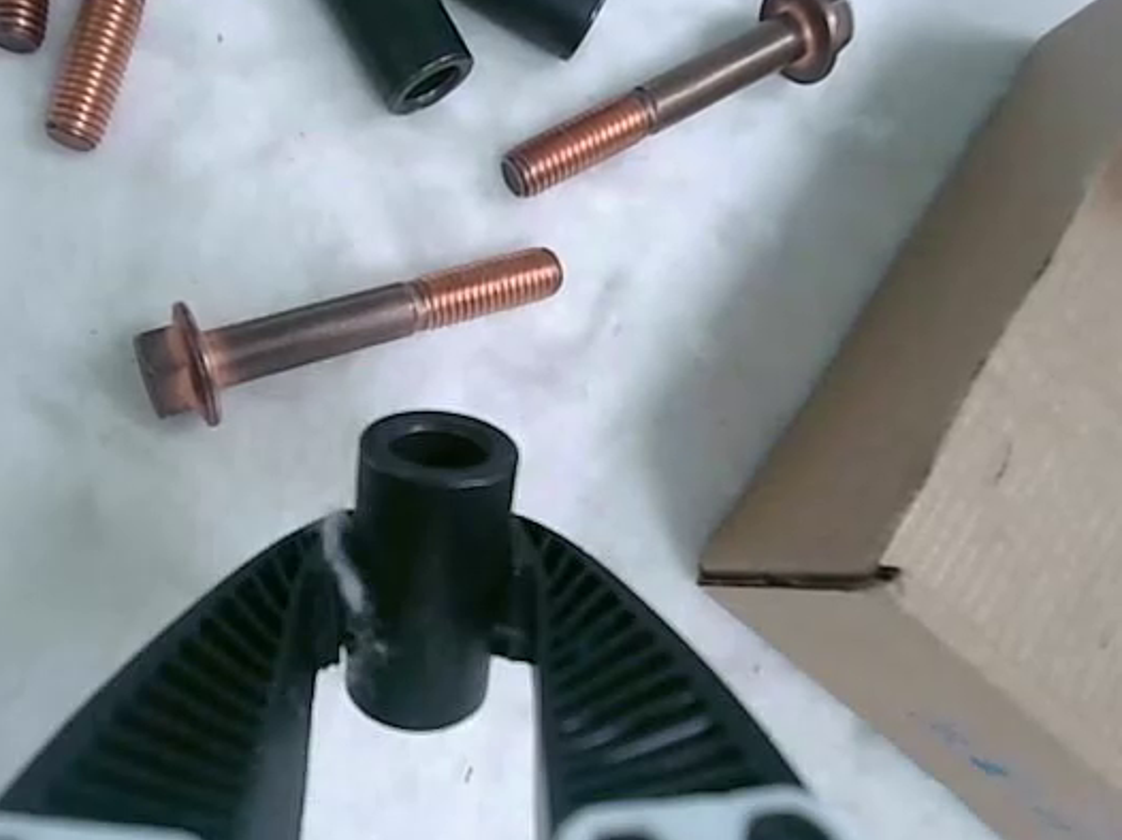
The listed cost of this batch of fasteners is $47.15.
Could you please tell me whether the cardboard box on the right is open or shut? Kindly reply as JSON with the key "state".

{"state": "open"}

how long is the sleeve located at (x=436, y=510)
[m]

0.041

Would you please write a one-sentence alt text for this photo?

A black gripper holds a black cylindrical sleeve above a pale surface scattered with copper-coloured bolts, beside a cardboard box.

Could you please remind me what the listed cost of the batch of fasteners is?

$47.15

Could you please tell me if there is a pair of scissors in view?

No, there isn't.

Before I pick it up, is the sleeve located at (x=436, y=510) wider than 0.01 metres?

yes

